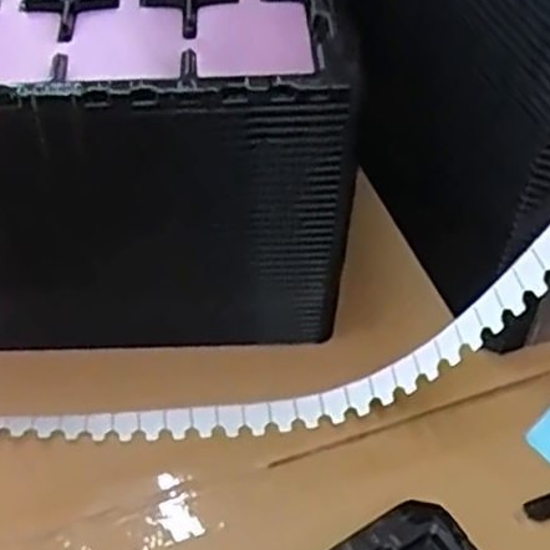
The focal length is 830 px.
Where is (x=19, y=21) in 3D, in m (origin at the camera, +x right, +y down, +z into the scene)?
(-0.175, -0.173, 0.564)

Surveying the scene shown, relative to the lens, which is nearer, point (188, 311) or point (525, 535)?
point (525, 535)

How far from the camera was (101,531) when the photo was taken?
0.56 meters

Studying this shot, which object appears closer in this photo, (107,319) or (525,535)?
(525,535)

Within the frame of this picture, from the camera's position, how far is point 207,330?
0.65m

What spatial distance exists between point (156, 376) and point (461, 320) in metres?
0.25

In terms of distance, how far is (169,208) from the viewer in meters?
0.57

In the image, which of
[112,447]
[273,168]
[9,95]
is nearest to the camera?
[9,95]

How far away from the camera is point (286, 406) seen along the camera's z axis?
0.62 metres

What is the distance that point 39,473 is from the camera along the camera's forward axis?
22.78 inches

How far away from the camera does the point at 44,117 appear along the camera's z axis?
19.55 inches

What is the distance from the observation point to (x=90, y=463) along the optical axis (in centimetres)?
58.8

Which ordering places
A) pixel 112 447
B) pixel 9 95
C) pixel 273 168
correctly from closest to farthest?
pixel 9 95, pixel 273 168, pixel 112 447

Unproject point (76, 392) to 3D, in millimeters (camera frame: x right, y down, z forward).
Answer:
(-163, 96, 662)

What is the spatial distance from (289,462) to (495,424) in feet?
0.51

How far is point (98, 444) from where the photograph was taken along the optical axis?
59.6 cm

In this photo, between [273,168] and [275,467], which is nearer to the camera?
[273,168]

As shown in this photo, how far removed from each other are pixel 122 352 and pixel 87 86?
0.24 meters

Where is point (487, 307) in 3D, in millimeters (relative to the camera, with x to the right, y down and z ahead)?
(140, 23, 562)

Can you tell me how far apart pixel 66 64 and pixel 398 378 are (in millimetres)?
315

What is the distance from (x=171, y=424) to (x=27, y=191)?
7.89 inches

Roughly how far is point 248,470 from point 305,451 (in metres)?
0.04

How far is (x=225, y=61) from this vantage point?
554 mm
